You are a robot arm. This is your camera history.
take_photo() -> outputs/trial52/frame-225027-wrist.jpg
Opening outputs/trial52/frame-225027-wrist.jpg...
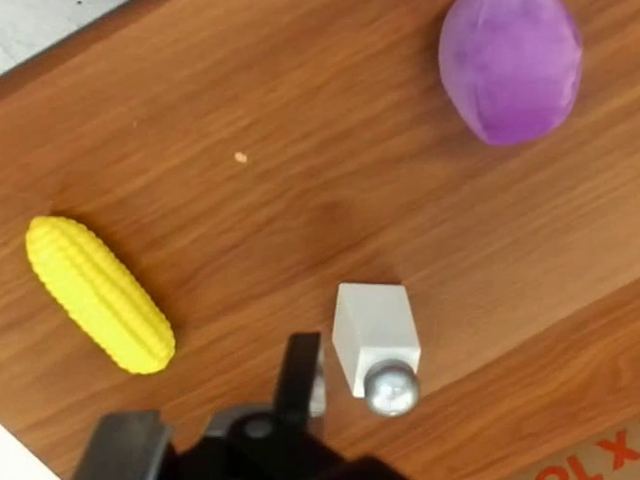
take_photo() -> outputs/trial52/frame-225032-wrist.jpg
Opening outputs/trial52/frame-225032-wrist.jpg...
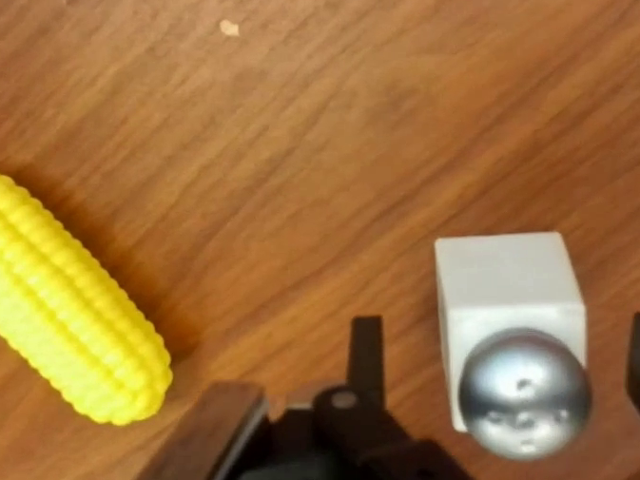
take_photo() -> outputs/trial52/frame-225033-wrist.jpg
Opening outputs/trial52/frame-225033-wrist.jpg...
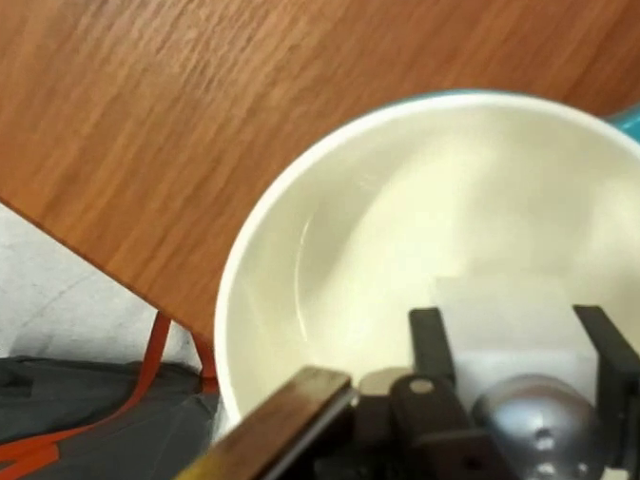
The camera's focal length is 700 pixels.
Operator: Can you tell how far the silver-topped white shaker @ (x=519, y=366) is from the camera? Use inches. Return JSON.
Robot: {"estimate_in": 5.4}
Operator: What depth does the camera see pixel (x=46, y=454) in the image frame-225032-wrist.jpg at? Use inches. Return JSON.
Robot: {"estimate_in": 9.5}
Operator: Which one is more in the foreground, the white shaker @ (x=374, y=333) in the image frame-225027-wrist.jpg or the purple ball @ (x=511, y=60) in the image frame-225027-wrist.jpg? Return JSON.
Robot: {"estimate": "purple ball"}
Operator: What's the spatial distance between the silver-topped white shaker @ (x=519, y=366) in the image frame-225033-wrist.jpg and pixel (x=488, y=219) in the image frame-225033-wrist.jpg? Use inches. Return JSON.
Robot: {"estimate_in": 2.8}
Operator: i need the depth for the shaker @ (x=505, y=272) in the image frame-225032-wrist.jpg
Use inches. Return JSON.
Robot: {"estimate_in": 6.4}
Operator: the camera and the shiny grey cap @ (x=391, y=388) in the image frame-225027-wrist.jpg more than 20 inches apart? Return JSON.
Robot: {"estimate": false}
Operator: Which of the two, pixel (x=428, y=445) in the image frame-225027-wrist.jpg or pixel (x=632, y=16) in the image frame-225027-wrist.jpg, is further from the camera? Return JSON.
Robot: {"estimate": "pixel (x=428, y=445) in the image frame-225027-wrist.jpg"}
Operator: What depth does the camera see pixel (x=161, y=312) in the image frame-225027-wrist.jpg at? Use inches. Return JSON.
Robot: {"estimate_in": 14.3}
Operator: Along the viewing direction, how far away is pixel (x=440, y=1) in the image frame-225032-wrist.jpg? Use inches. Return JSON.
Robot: {"estimate_in": 7.3}
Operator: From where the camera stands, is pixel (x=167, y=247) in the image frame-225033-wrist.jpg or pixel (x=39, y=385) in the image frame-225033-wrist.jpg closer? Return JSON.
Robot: {"estimate": "pixel (x=167, y=247) in the image frame-225033-wrist.jpg"}
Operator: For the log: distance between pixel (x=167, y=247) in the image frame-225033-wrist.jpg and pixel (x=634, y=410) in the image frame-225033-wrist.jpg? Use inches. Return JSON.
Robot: {"estimate_in": 6.3}
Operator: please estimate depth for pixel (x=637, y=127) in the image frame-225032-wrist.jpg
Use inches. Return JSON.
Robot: {"estimate_in": 7.2}
